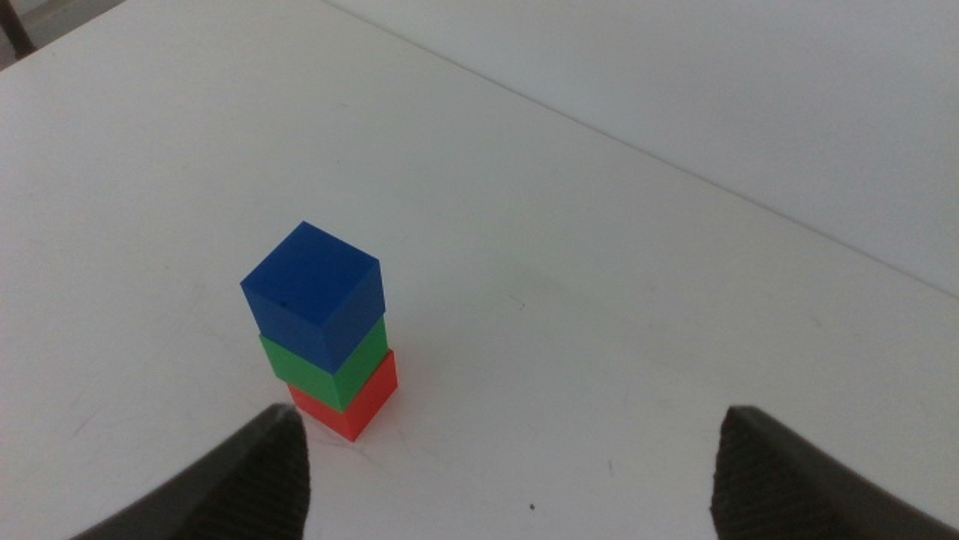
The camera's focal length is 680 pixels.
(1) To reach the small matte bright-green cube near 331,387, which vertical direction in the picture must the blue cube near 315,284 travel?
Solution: Down
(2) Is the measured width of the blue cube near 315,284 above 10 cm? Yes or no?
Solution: No
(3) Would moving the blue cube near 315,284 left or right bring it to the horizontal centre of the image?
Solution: Right
